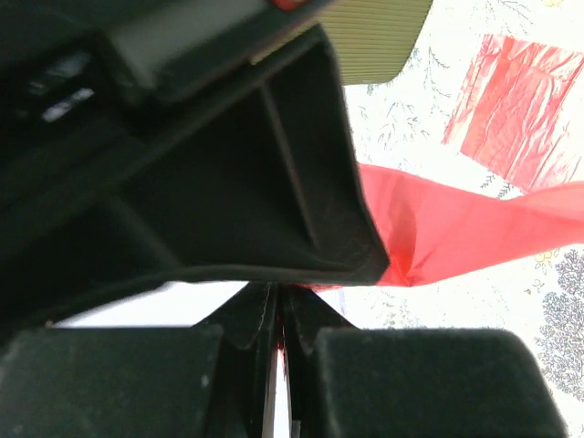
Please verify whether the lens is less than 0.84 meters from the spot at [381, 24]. yes
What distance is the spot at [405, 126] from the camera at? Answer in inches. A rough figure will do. around 18 inches
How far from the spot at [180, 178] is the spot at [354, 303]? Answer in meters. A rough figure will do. around 0.60 meters
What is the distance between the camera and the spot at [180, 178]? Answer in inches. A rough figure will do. around 3 inches
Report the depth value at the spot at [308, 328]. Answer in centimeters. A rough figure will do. around 8 centimeters
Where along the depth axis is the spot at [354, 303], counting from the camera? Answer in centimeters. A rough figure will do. around 63 centimeters
